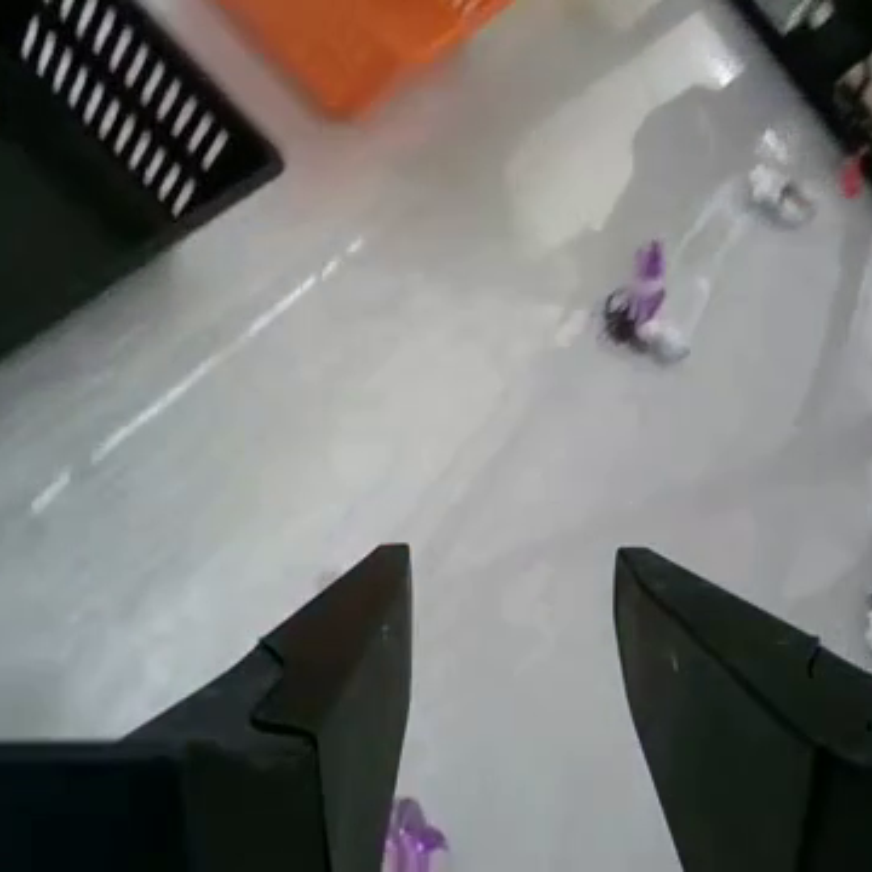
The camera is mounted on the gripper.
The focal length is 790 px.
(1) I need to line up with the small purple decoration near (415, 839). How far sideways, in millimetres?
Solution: Left 20 mm
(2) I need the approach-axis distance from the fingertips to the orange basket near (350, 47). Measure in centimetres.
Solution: 24.1 cm
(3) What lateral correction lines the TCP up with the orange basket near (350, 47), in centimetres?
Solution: Left 4.8 cm
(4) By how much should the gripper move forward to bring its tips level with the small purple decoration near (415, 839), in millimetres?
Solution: 98 mm
